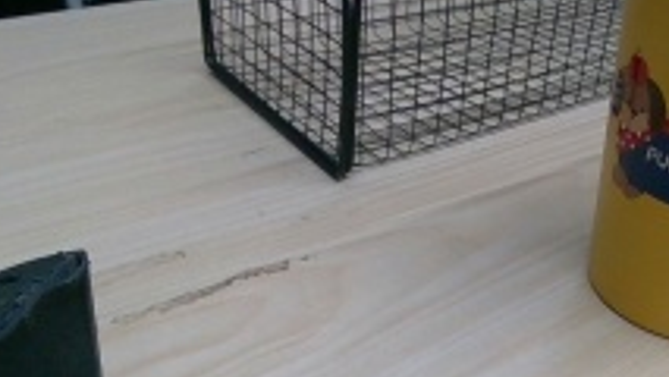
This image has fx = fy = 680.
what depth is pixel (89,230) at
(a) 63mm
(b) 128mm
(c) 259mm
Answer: c
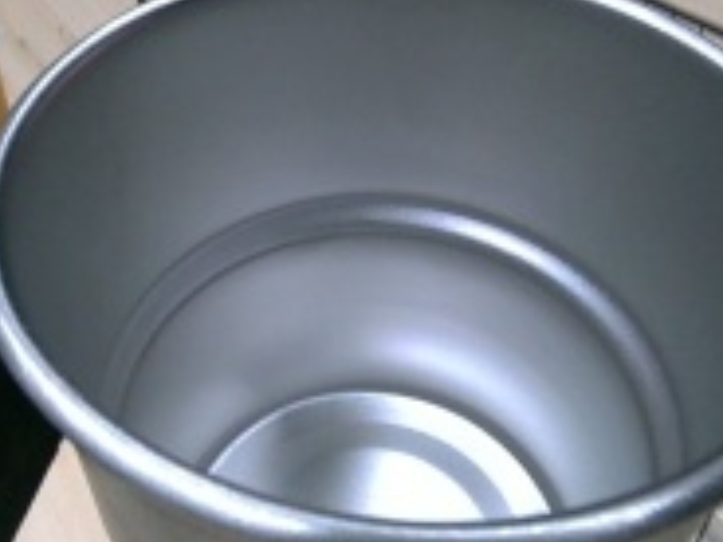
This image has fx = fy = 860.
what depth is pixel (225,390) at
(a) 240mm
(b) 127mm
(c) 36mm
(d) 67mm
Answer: b
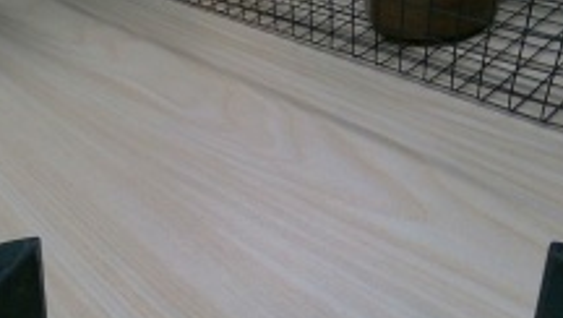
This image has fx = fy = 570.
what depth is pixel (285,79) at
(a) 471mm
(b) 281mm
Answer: b
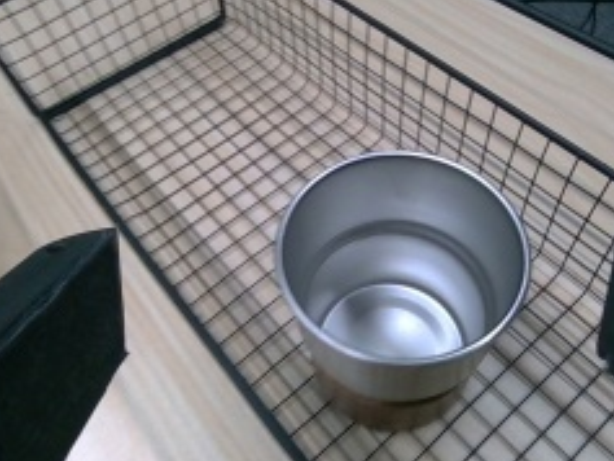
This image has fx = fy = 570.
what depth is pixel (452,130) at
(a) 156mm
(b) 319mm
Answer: b
